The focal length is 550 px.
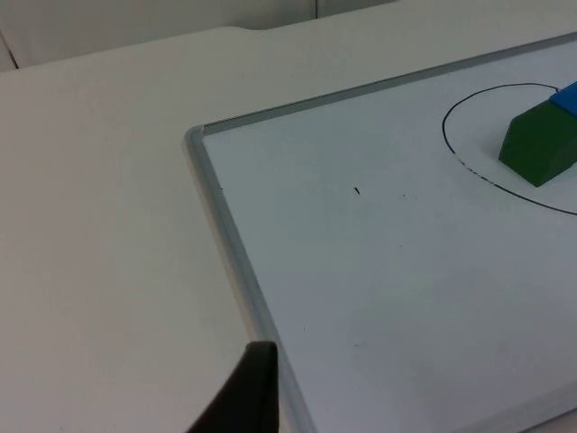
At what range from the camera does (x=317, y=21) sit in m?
0.74

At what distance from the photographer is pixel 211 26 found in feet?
2.46

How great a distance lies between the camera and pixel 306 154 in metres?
0.56

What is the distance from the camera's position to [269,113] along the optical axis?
60.9 cm

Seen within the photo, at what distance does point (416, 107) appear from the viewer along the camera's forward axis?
610mm

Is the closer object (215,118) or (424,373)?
(424,373)

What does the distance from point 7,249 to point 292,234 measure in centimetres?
25.2

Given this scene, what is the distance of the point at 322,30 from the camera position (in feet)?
2.39

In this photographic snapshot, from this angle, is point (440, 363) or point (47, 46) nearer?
point (440, 363)

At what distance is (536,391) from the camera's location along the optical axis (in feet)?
1.29

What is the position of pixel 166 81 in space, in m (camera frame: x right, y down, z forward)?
(-0.149, -0.171, 0.658)

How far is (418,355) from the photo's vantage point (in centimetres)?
41.4

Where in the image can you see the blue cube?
(568, 96)

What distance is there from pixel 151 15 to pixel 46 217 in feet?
1.08

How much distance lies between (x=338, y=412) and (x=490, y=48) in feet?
1.67

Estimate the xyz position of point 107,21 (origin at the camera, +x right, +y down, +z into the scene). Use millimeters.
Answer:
(-231, -256, 698)

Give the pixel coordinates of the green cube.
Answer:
[539, 142]

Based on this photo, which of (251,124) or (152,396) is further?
(251,124)

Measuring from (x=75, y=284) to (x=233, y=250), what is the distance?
134 millimetres
